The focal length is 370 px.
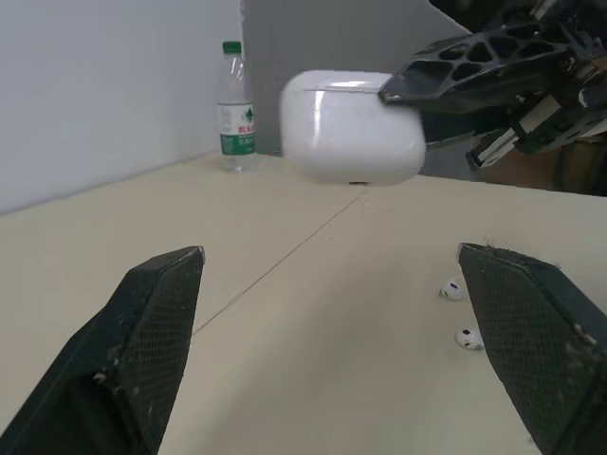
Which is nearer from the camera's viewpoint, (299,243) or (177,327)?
(177,327)

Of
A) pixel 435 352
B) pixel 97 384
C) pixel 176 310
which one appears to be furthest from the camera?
pixel 435 352

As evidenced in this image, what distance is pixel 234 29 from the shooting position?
2.893ft

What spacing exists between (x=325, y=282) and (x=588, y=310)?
0.294 m

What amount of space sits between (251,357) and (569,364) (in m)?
0.229

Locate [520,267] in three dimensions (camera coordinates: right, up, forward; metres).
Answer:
(0.045, -0.008, 0.076)

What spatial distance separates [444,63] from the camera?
112 mm

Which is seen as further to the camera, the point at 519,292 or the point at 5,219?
the point at 5,219

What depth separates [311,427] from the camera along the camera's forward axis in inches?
8.26

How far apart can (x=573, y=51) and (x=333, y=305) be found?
24.5 centimetres

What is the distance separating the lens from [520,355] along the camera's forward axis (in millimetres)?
74

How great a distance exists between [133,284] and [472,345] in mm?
261

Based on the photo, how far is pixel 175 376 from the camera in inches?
3.09

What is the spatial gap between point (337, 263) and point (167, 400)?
1.063 ft

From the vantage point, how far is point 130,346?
61 millimetres

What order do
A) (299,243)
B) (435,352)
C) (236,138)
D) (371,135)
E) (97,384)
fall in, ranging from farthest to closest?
(236,138), (299,243), (435,352), (371,135), (97,384)

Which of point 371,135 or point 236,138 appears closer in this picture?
point 371,135

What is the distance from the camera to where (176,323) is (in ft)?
0.259

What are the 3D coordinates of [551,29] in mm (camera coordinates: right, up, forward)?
(80, 64, 118)

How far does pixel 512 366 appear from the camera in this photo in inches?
3.04

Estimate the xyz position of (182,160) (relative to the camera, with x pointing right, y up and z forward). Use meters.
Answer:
(-0.269, 0.148, 0.822)

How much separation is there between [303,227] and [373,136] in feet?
1.212

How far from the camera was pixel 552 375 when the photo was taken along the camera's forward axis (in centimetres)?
6.5
